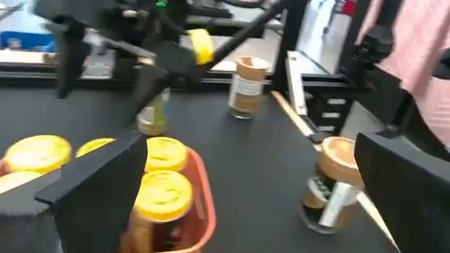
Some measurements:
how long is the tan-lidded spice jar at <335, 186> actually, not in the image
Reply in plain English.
Roughly 12.4cm.

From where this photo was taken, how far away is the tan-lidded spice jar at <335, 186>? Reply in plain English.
Somewhere near 33.5cm.

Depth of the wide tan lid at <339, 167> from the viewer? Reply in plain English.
The wide tan lid at <339, 167> sits about 32.4cm away.

